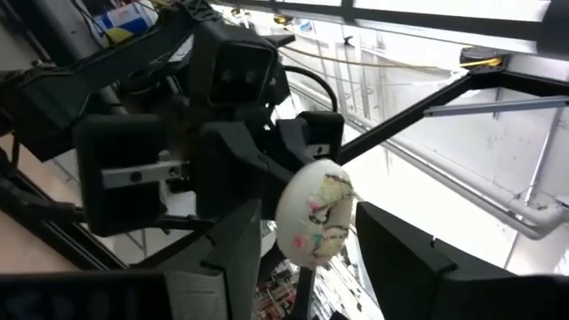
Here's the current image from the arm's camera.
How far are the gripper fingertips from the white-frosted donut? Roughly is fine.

roughly 0.03 meters

